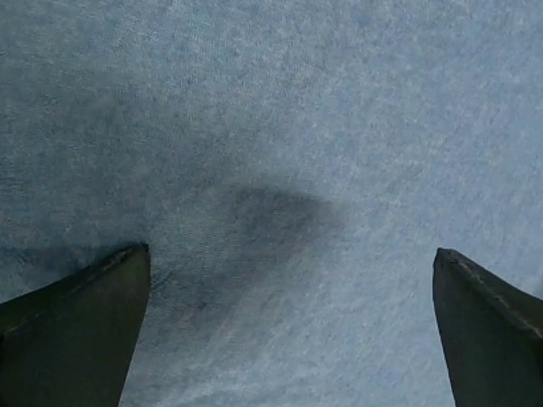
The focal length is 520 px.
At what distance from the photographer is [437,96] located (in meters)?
0.181

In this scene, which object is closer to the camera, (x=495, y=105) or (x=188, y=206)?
(x=188, y=206)

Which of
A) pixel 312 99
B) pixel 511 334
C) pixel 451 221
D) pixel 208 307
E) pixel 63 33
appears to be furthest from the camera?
pixel 451 221

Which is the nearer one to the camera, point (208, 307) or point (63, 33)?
point (63, 33)

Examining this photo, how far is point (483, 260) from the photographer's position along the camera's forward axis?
0.258 meters

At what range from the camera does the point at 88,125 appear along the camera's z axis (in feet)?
0.411

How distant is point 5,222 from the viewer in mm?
127

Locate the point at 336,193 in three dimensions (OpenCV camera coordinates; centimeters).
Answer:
(2.2, -0.3, 17.9)

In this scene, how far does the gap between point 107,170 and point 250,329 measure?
0.282 ft

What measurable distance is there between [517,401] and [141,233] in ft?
0.334

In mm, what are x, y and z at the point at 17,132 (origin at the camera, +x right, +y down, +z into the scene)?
(-56, -16, 118)

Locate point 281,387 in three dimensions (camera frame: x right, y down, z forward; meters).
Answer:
(0.004, 0.077, 0.220)

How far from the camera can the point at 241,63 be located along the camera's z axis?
0.450 feet

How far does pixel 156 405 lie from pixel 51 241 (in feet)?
0.263

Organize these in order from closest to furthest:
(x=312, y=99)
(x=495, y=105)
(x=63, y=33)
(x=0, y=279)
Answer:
(x=63, y=33) → (x=0, y=279) → (x=312, y=99) → (x=495, y=105)

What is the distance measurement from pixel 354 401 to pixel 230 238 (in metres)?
0.139

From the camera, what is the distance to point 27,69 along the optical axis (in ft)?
0.370

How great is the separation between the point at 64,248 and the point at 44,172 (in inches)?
0.88

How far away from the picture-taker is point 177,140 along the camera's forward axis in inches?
5.46

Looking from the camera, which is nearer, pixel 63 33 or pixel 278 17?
pixel 63 33

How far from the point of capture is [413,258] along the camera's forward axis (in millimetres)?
224

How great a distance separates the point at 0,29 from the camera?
10.7 cm

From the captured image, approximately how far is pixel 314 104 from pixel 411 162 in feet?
0.183
